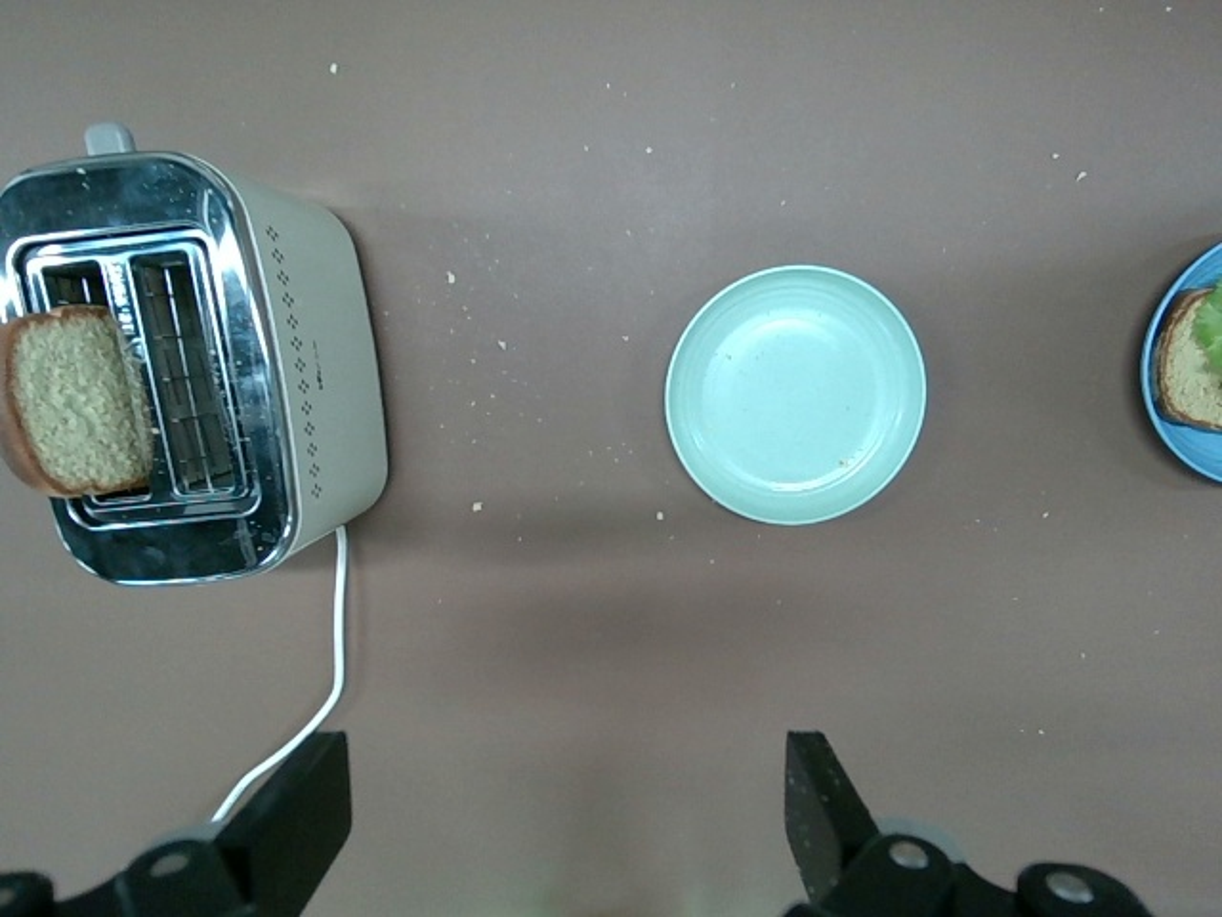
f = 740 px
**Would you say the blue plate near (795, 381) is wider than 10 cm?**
Yes.

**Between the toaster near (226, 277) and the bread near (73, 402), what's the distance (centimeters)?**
10.8 cm.

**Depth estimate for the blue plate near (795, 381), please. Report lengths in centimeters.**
57.9 cm.

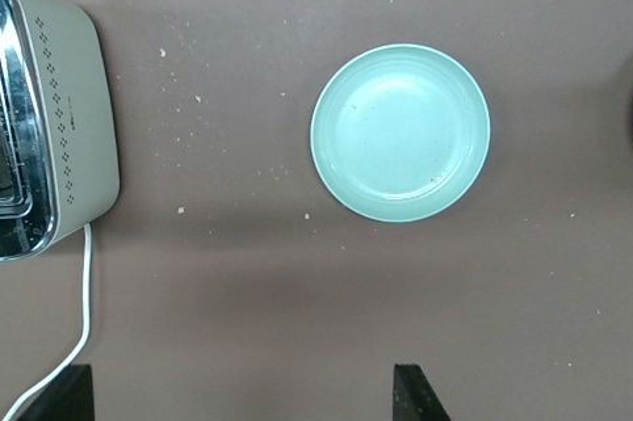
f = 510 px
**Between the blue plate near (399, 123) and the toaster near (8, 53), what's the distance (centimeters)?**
39.7 cm.

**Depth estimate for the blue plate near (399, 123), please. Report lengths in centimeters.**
57.8 cm.

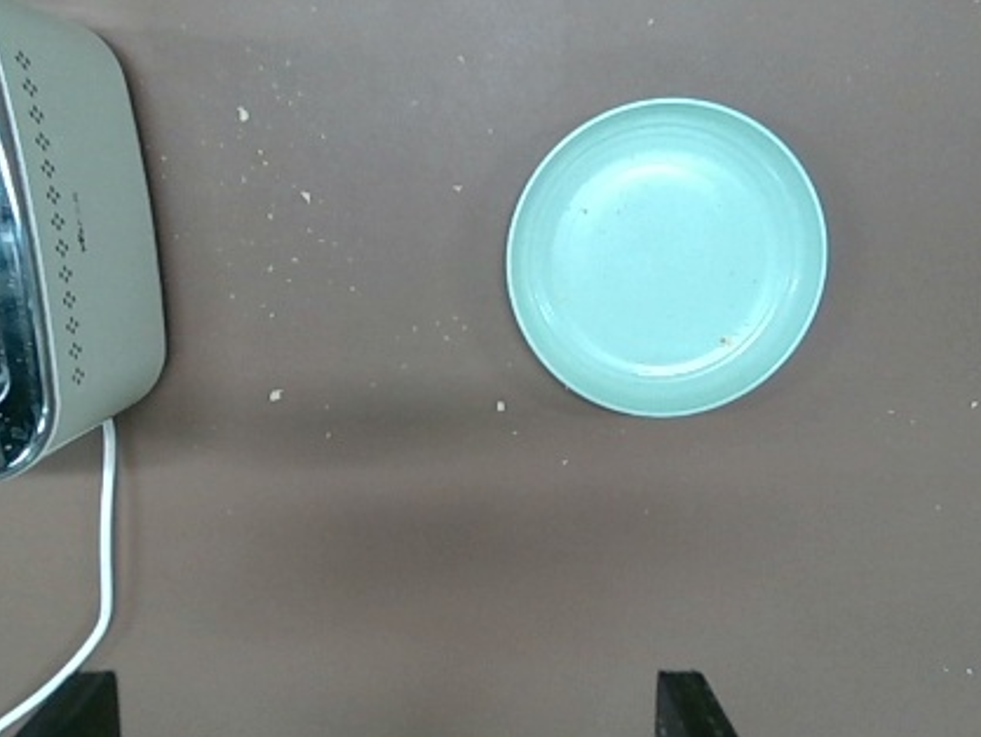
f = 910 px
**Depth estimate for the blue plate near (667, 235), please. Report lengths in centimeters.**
57.8 cm.

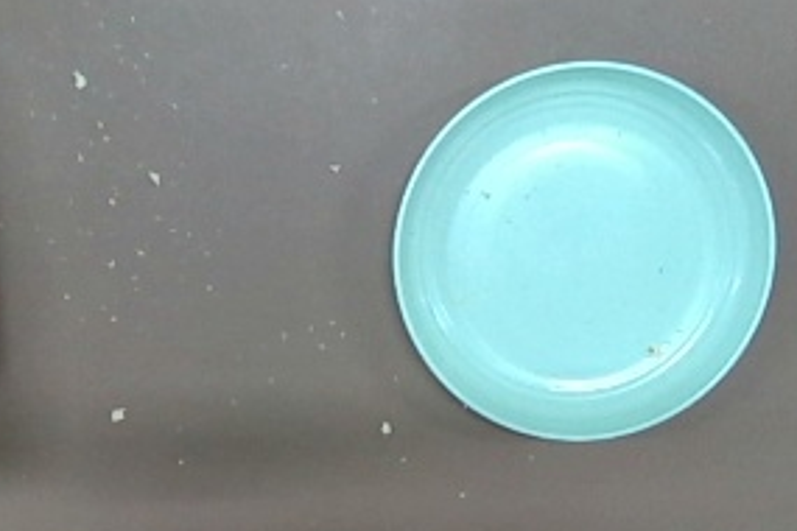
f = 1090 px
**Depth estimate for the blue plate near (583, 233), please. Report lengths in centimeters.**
57.9 cm.

